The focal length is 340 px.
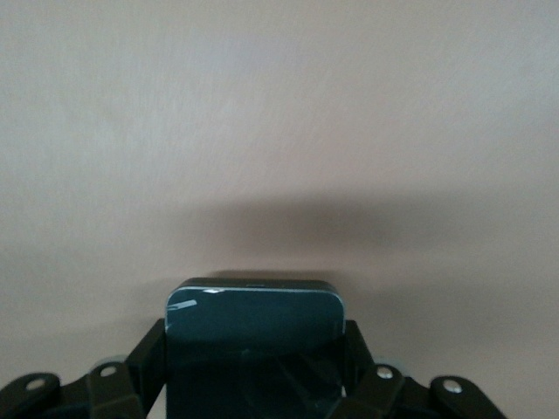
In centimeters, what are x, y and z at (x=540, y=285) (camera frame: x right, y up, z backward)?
(13.8, -4.0, -17.8)

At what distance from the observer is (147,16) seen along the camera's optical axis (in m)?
0.157

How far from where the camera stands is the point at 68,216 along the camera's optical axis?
0.539 feet

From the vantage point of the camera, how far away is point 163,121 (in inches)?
6.37

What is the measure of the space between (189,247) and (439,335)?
0.456 ft

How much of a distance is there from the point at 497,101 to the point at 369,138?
6.7 centimetres

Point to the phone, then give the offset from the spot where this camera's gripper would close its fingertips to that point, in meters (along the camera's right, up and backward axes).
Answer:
[255, 336], offset (0.000, 0.010, 0.029)

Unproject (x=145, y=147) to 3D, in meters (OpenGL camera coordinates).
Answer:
(-0.066, 0.030, -0.163)

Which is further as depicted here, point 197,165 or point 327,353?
point 197,165

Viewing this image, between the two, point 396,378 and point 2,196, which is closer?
point 396,378

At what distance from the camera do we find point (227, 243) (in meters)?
0.169

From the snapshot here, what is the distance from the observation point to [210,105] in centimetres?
16.2

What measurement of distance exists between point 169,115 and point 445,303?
0.170m

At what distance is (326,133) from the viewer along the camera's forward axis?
0.544 ft

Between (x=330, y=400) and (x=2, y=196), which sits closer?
(x=330, y=400)

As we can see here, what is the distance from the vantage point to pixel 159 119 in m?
0.162

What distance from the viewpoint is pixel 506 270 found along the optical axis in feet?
0.580

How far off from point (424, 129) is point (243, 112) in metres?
0.090
